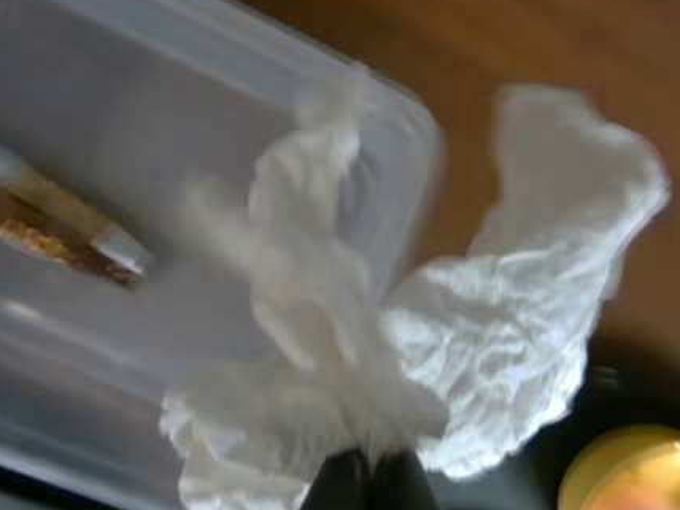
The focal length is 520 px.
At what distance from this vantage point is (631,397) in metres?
0.300

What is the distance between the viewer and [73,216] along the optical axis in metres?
0.268

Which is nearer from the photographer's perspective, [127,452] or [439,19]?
[439,19]

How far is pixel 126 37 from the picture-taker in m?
0.276

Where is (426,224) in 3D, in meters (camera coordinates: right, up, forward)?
(0.050, 0.017, 0.292)

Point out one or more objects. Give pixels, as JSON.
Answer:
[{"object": "crumpled tissue", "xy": [506, 321]}]

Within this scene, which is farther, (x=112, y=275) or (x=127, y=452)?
(x=127, y=452)

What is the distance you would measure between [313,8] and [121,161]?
0.429 feet

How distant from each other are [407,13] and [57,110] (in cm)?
19.2

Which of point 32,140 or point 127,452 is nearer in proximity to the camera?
point 32,140

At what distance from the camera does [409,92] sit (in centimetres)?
28.2

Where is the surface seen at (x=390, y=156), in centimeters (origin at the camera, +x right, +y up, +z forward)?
(2.8, 5.4, 28.3)

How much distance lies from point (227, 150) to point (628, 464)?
267mm

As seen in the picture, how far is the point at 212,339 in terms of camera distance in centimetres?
29.8

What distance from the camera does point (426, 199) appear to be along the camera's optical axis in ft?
0.952

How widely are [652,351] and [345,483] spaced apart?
30.2 centimetres

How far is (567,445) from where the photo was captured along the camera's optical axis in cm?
30.2

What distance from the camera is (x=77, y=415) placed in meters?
0.306
